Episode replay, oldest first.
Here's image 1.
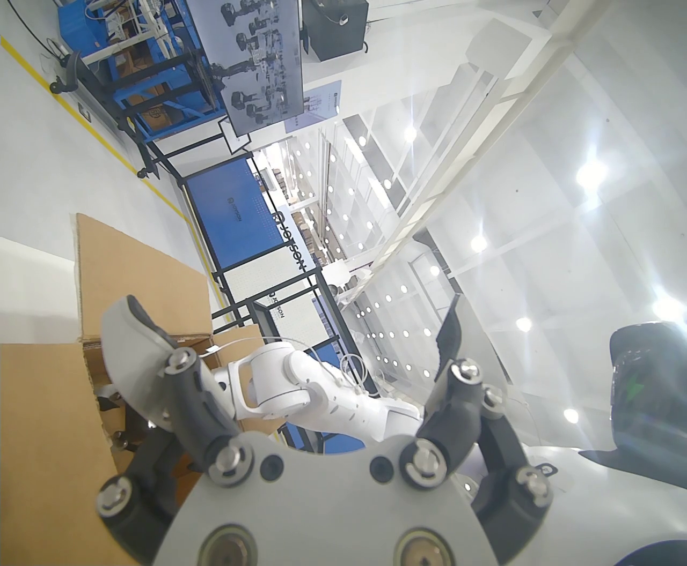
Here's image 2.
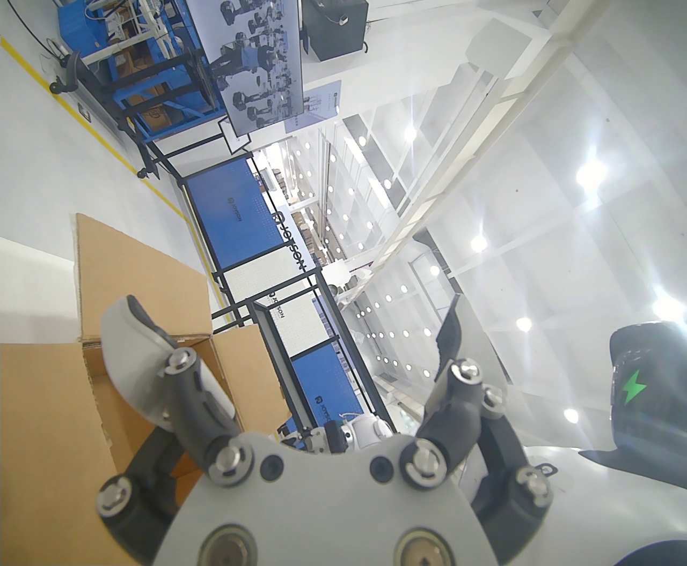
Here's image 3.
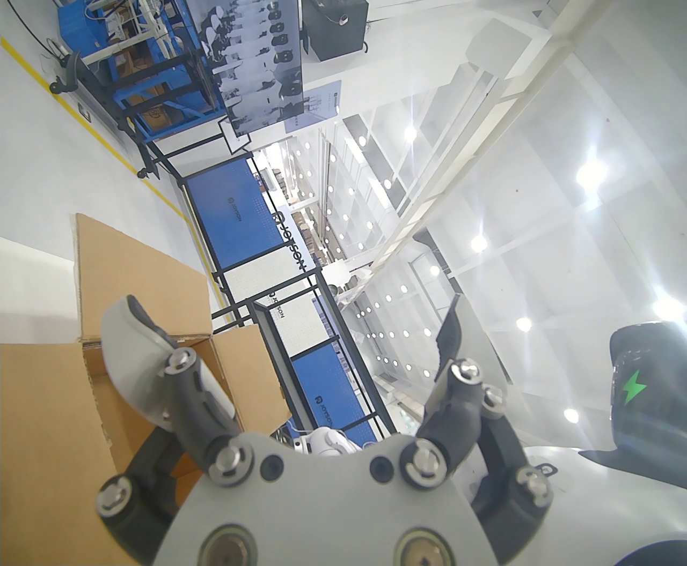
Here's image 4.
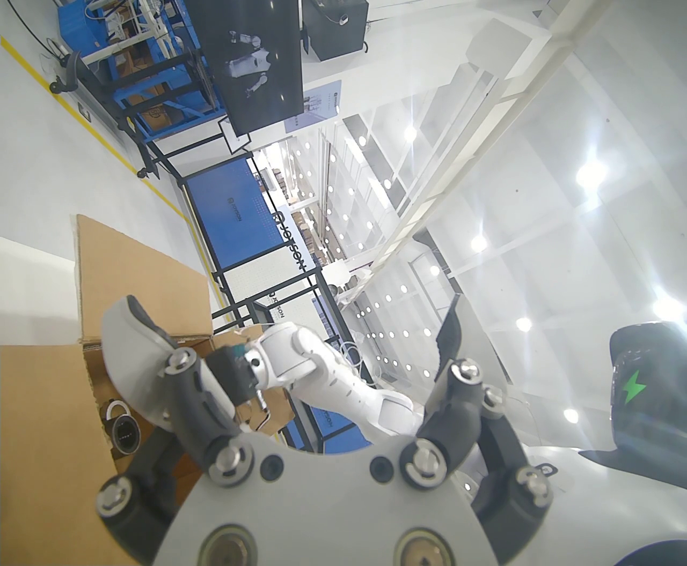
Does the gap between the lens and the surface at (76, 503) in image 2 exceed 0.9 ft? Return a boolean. false
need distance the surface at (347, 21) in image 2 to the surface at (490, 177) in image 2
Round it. 11 ft
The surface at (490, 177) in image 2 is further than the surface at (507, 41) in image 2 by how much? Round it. 4 ft
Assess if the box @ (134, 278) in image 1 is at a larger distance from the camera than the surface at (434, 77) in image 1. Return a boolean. false
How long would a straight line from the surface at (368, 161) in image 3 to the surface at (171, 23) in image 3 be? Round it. 14 ft
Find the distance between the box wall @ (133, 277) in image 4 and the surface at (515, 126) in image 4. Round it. 19 ft
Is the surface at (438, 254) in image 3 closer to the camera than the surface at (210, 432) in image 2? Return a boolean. false
